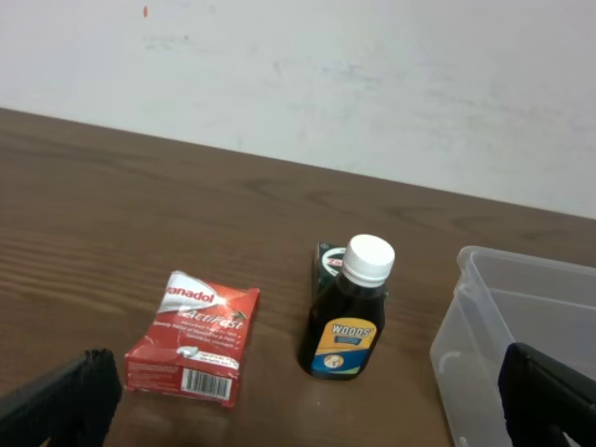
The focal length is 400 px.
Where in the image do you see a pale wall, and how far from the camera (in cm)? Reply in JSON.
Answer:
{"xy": [396, 75], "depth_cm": 53.6}

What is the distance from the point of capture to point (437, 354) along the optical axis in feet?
1.040

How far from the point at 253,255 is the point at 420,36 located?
351 mm

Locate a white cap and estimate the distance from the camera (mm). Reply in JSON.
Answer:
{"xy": [369, 258], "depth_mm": 244}

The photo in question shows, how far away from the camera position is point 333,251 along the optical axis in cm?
37.8

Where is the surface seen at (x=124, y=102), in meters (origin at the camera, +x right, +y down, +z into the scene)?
(-0.243, -0.170, 0.564)

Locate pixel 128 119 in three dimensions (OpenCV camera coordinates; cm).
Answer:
(-24.3, -14.9, 57.7)

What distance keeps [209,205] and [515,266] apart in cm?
31.7

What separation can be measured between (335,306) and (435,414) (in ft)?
0.380

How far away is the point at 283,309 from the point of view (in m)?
0.349

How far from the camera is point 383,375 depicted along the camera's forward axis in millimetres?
309

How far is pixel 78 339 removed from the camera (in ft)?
0.926

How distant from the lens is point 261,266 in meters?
0.392

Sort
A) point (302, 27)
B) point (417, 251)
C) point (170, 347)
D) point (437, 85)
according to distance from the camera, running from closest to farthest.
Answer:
point (170, 347) < point (417, 251) < point (302, 27) < point (437, 85)

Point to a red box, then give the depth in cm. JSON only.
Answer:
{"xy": [195, 338], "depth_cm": 25.5}

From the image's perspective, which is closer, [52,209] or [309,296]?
[309,296]

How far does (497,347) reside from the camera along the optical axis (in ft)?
0.755

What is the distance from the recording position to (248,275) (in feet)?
1.238

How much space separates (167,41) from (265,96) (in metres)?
0.142

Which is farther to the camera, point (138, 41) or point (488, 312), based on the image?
point (138, 41)
